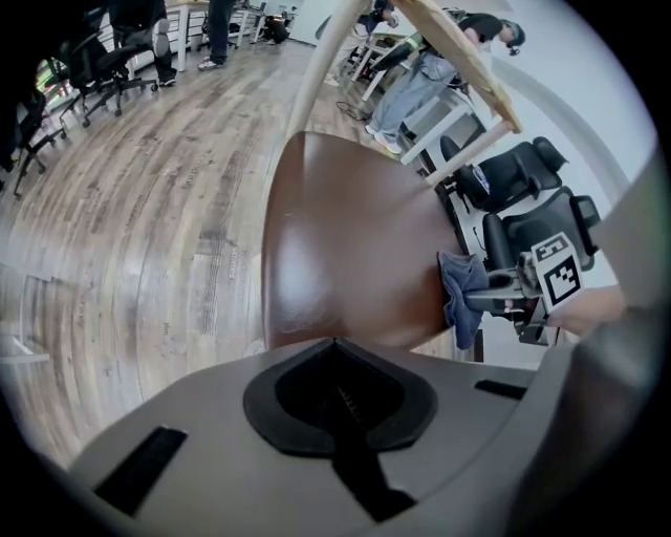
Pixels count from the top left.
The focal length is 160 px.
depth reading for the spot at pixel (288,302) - 5.3 inches
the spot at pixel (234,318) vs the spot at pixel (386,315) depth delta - 11.1 inches
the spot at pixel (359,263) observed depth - 6.3 inches
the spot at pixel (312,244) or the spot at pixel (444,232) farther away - the spot at pixel (444,232)
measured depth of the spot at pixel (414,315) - 6.9 inches
